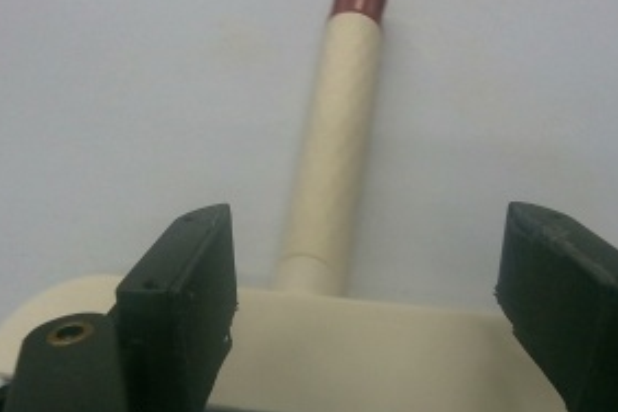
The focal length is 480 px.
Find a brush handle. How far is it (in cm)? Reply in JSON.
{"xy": [321, 231], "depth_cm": 14.1}
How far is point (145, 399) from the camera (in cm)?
7.3
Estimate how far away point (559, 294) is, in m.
0.079
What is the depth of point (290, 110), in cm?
18.9
